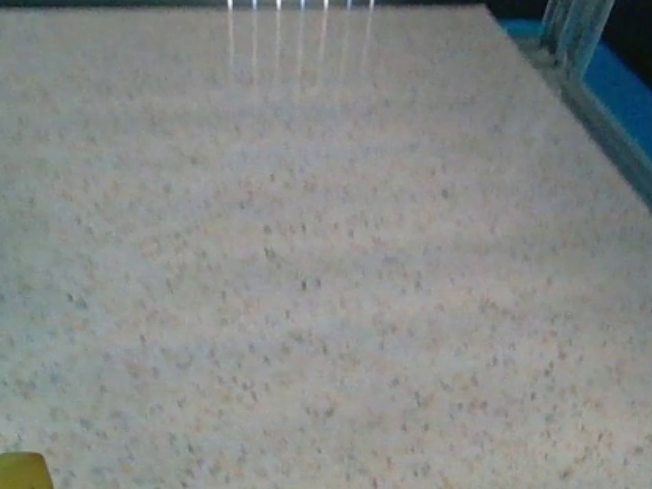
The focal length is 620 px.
<question>Quick one: the spot at (16, 117) nearer the lens than the spot at (498, 312)?</question>
<answer>no</answer>
<question>When you look at this picture and think about how far things are from the camera, which would you say is nearer, the spot at (338, 340) or the spot at (520, 481)?</question>
<answer>spot at (520, 481)</answer>
<question>Need depth of the spot at (225, 275) from the camera. I need it in millimeters. Leave out the unit.</question>
<answer>277</answer>
<question>Calculate the distance from the spot at (498, 312) to the spot at (561, 368). I need it in millimeters. Leave out the unit.</question>
<answer>36</answer>
<question>How far apart, point to point, are the spot at (16, 117) and the spot at (520, 481)? I need it in millimeters. Leave out the unit.</question>
<answer>317</answer>
<question>how far is the spot at (225, 275) from the spot at (85, 272) in real life
I need it in millimeters. Leave out the unit.</question>
<answer>60</answer>
<question>Less than 400mm between the lens and the spot at (561, 368)?</question>
<answer>yes</answer>
